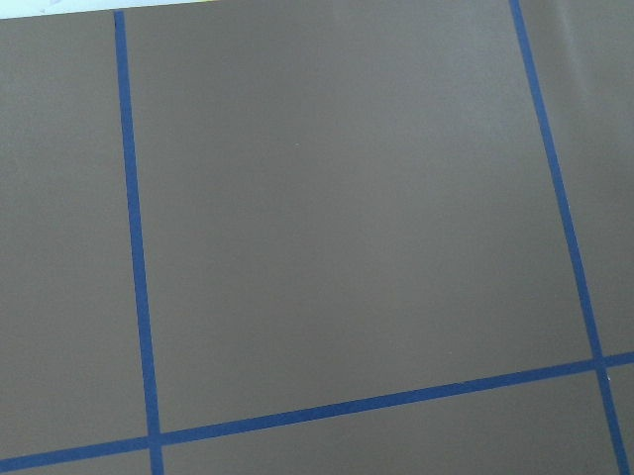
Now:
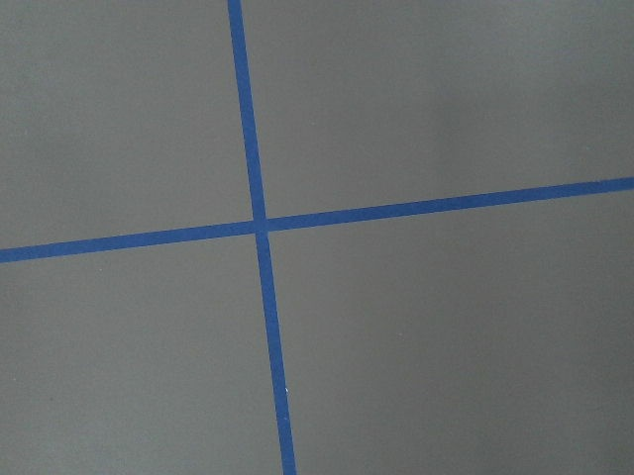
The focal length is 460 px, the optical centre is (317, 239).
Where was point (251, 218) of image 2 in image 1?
[145, 433]
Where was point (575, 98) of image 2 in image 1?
[436, 308]
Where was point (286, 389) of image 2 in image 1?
out of view
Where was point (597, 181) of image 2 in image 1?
[462, 382]
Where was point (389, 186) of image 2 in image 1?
[275, 396]
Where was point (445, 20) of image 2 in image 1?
[320, 246]
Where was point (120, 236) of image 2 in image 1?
[19, 456]
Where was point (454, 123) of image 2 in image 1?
[331, 335]
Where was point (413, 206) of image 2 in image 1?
[297, 414]
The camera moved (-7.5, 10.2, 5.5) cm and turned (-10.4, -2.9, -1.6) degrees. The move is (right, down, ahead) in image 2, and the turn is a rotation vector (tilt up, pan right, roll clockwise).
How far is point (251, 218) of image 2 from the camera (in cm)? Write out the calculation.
In image 1: (145, 433)
Lens distortion: small
Corrected for the turn = (145, 433) rotated by (10.4, 2.9, 1.6) degrees = (176, 334)
Shift in y = 334 - 218 = 116 px
Pixels from centre = 334 - 239 = 95 px
Depth = (focal length * move down - pixels from centre * move ahead) / shift = (460 * 10.2 - 95 * 5.5) / 116 = (4692 - 522.5) / 116 = 4169.5 / 116 = 35.9 cm
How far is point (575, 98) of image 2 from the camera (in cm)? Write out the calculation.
In image 1: (436, 308)
Lens distortion: small
Corrected for the turn = (436, 308) rotated by (10.4, 2.9, 1.6) degrees = (459, 228)
Shift in y = 228 - 98 = 130 px
Pixels from centre = 228 - 239 = -11 px
Depth = (focal length * move down - pixels from centre * move ahead) / shift = (460 * 10.2 - (-11) * 5.5) / 130 = (4692 - (-60.5)) / 130 = 4752.5 / 130 = 36.6 cm
